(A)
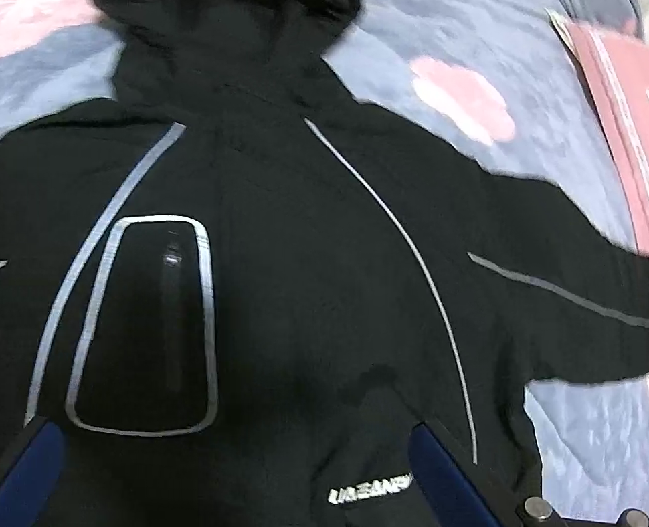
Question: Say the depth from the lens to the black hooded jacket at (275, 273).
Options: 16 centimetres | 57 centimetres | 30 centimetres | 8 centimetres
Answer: 30 centimetres

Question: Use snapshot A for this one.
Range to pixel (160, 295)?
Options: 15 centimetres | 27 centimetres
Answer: 27 centimetres

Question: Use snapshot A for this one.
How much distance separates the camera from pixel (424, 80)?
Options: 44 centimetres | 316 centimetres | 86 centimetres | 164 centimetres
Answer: 44 centimetres

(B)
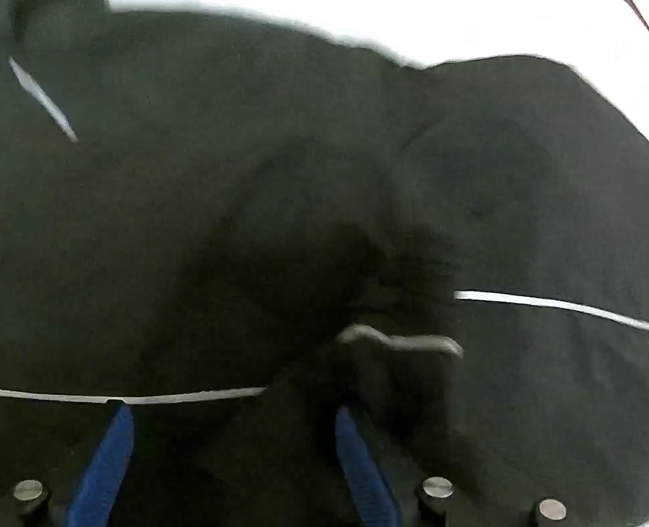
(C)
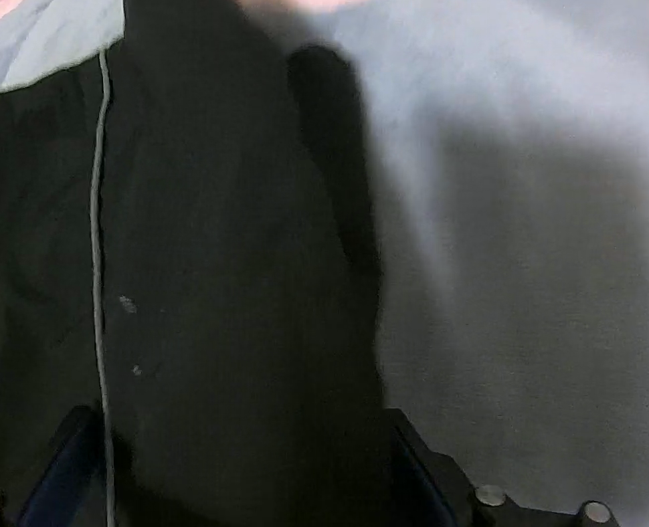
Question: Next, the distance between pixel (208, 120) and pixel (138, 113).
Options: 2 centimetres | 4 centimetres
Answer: 4 centimetres

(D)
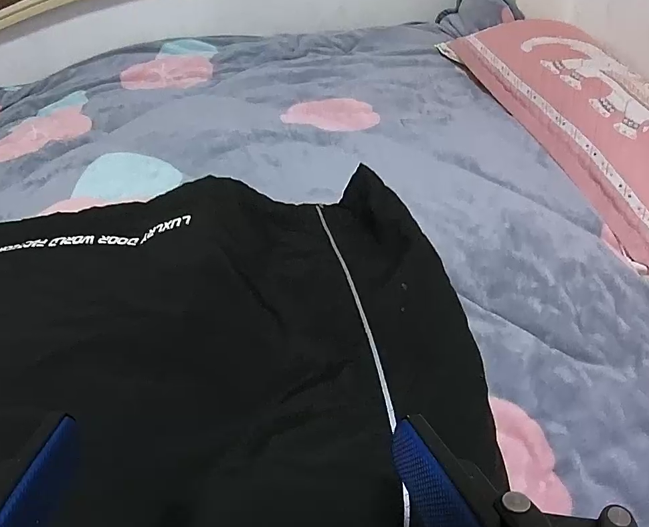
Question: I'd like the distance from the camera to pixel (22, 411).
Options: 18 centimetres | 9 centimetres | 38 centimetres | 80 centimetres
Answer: 18 centimetres

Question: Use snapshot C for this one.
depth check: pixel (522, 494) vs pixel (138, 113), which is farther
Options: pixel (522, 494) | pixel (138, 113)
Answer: pixel (138, 113)

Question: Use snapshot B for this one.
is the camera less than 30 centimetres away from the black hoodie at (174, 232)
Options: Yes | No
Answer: Yes

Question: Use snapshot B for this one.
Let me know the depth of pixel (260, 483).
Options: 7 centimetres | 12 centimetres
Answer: 12 centimetres

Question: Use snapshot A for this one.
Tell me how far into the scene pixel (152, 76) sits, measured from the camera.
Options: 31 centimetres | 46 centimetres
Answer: 31 centimetres

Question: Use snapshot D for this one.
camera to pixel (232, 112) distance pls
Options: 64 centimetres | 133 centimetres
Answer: 64 centimetres

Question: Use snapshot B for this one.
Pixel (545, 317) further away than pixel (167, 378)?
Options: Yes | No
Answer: Yes

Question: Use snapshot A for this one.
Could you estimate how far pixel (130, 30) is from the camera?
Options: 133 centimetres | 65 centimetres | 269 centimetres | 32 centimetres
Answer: 32 centimetres

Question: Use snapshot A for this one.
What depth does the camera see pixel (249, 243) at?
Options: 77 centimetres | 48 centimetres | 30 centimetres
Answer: 30 centimetres

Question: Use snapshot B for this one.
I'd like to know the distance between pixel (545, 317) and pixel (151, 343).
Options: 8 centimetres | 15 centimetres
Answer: 15 centimetres

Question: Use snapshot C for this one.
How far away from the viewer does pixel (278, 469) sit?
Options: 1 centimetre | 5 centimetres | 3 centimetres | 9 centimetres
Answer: 9 centimetres

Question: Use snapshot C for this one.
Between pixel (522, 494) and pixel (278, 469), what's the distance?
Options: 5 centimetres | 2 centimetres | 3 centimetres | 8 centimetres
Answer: 8 centimetres

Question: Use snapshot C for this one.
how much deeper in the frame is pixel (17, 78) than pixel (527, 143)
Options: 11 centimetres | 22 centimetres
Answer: 11 centimetres

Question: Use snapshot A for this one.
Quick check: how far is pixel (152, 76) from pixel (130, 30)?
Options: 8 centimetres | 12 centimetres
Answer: 8 centimetres

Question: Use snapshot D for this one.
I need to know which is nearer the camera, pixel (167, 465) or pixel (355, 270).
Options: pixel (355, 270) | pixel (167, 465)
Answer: pixel (167, 465)

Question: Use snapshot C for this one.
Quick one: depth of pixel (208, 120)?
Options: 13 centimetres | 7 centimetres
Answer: 13 centimetres

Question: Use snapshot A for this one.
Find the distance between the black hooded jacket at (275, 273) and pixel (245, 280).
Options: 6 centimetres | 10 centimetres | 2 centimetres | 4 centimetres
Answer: 2 centimetres

